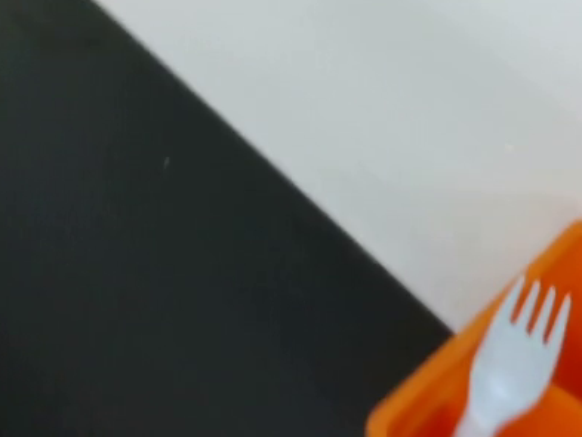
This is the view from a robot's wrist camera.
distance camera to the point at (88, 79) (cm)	49.7
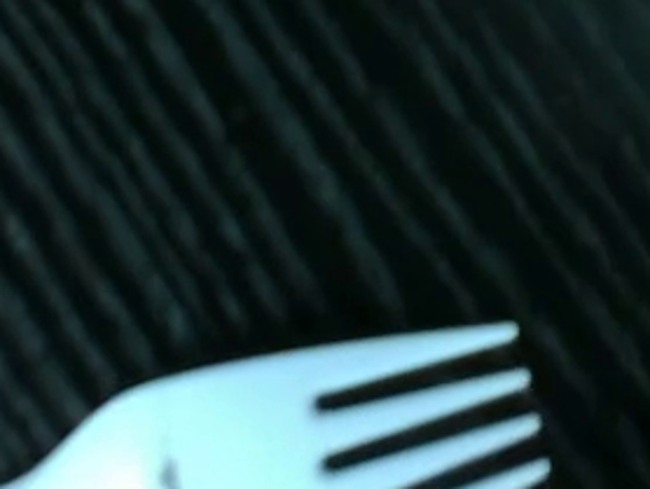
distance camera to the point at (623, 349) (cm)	15.8
